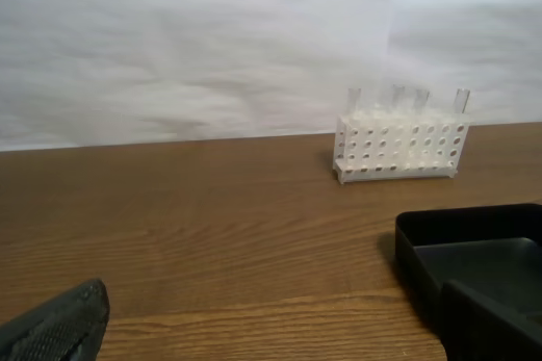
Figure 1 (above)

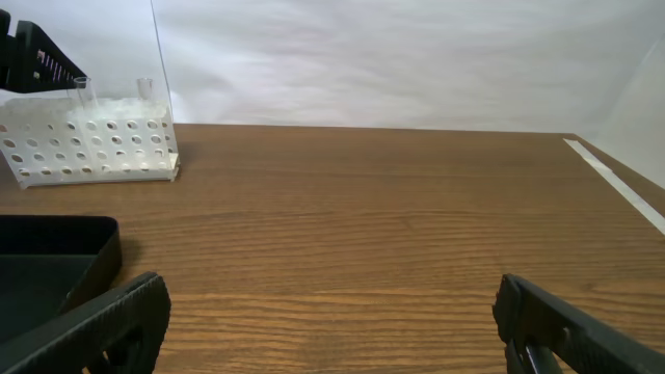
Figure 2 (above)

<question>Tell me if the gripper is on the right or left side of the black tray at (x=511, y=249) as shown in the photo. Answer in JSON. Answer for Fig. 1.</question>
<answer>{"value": "left"}</answer>
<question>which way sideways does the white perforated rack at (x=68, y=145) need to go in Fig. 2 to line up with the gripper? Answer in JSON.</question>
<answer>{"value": "right"}</answer>
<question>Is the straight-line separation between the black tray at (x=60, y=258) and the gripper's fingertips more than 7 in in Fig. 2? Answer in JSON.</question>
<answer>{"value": true}</answer>
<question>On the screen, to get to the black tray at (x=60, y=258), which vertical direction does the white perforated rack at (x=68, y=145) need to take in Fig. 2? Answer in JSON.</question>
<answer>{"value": "down"}</answer>
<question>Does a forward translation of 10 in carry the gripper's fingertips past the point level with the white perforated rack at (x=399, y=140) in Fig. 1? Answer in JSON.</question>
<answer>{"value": false}</answer>
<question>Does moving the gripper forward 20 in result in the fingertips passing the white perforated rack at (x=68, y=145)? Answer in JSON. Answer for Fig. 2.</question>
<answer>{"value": true}</answer>
